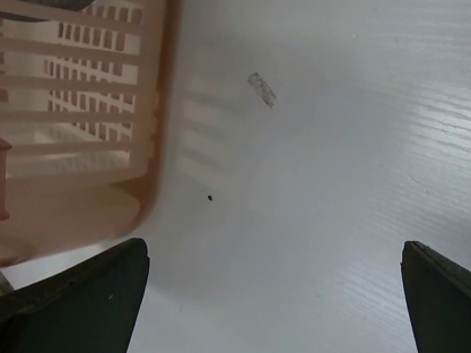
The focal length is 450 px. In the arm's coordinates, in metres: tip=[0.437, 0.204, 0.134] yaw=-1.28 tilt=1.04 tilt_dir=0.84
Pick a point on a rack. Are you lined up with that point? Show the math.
Rack: at (150, 71)
Going straight down, the gripper lands at: (422, 222)
Gap right in the picture ≈ -0.213 m
Gap up in the picture ≈ 0.104 m
Picture right, in the arm's axes = (cos(yaw), sin(yaw)) = (cos(-1.28), sin(-1.28)) = (0.287, -0.958)
Picture up, in the arm's axes = (-sin(yaw), cos(yaw)) = (0.958, 0.287)
Move = gap right · picture right + gap up · picture up = -0.213 · (0.287, -0.958) + 0.104 · (0.958, 0.287) = (0.039, 0.234) m
New position = tip + move = (0.437, 0.204) + (0.039, 0.234) = (0.476, 0.438) m
Length of the move = √(0.039² + 0.234²) = 0.237 m
Lined up (within 0.02 m)? 0.237 ≥ 0.02, so no
